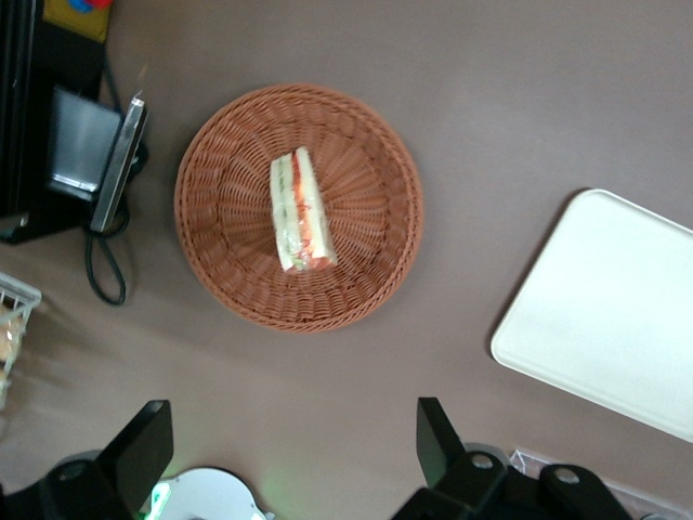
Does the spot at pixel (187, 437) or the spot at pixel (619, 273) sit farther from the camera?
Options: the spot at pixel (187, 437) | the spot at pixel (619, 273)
the spot at pixel (187, 437)
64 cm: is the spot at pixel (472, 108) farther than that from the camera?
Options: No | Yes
No
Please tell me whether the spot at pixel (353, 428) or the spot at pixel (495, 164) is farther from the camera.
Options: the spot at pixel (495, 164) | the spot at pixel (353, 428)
the spot at pixel (353, 428)
